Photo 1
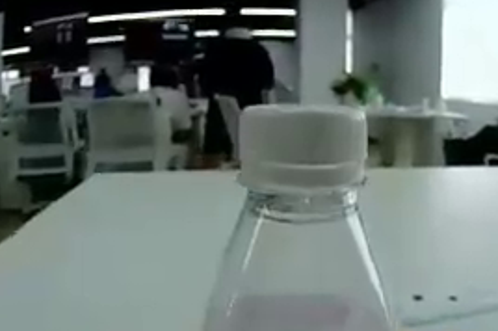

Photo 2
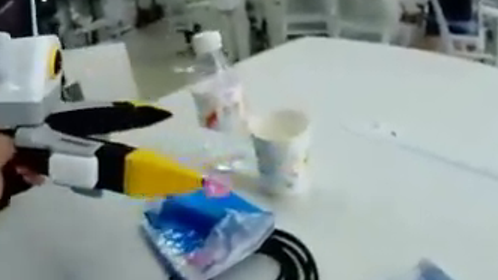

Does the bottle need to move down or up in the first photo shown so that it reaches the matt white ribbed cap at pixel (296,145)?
up
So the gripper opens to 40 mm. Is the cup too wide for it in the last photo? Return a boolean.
true
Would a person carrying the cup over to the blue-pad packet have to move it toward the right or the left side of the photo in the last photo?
left
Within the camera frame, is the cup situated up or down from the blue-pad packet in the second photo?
up
